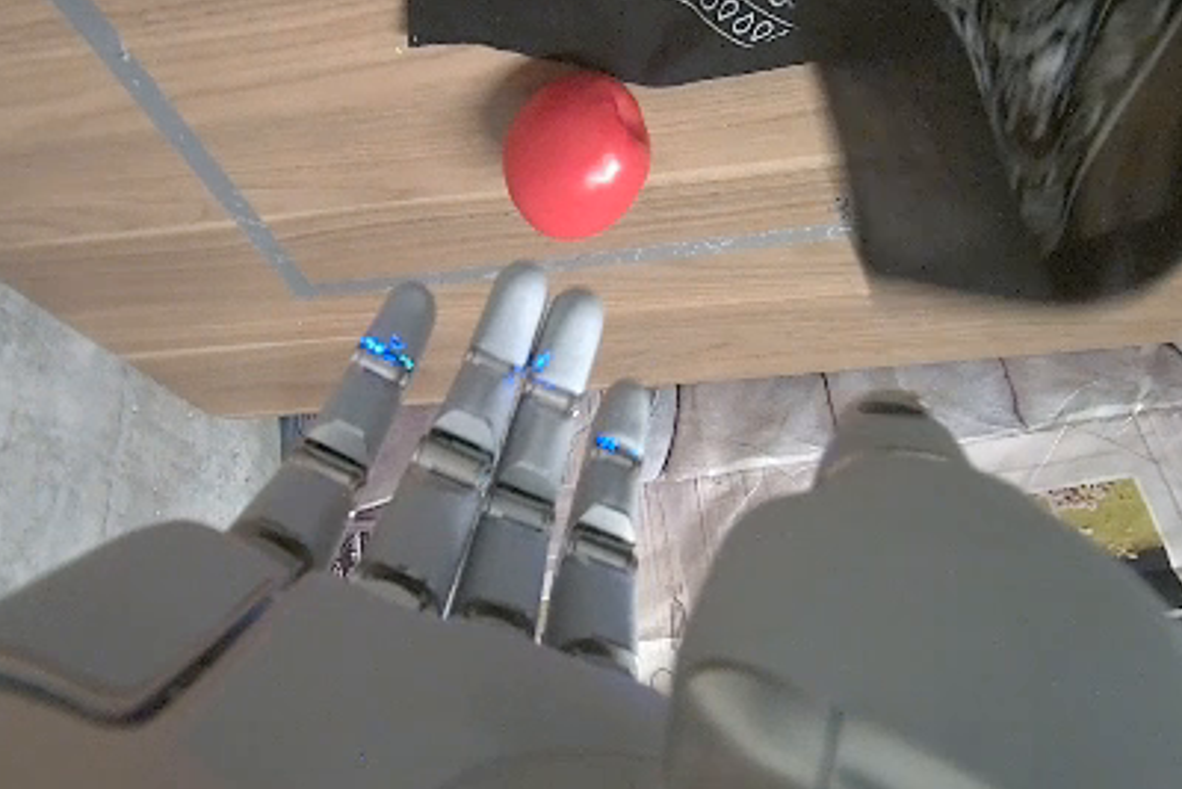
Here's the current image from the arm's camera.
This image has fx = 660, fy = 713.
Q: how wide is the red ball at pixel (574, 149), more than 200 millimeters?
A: Nope
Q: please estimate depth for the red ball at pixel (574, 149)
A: The depth is 33.3 centimeters.
